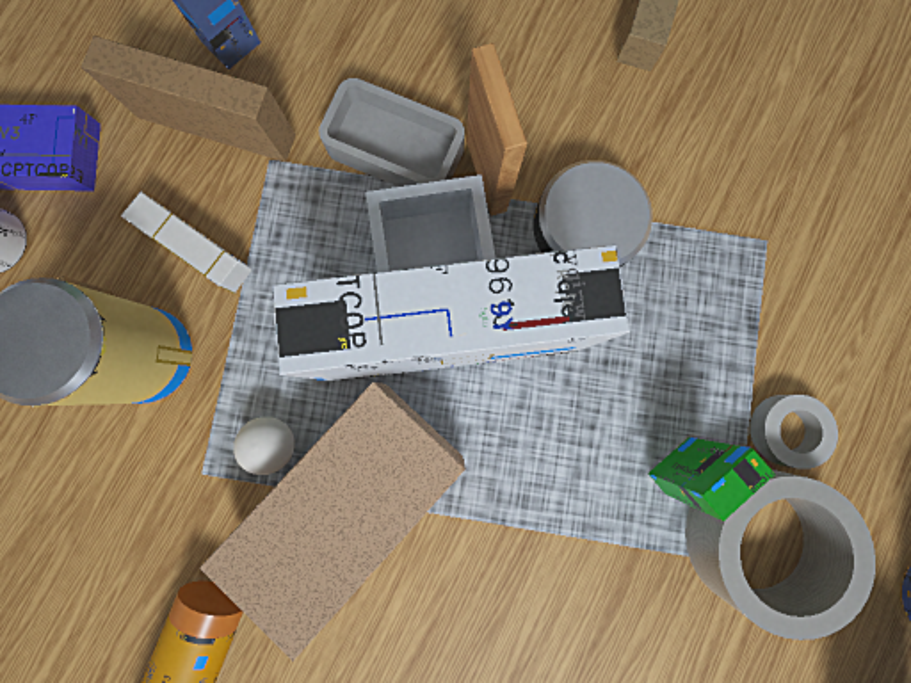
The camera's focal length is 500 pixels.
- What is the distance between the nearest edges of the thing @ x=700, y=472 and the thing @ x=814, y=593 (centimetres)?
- 1.4 cm.
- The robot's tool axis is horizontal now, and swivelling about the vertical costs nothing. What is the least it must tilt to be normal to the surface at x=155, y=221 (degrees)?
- 90 deg.
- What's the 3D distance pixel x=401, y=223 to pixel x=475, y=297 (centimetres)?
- 15.2 cm.
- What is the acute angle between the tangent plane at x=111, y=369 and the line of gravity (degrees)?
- 0 deg.
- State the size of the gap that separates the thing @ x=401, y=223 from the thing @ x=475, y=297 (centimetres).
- 0.4 cm.
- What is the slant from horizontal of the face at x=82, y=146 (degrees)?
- 90 deg.
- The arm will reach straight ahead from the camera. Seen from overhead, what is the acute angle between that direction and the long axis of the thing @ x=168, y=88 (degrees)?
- 78 deg.
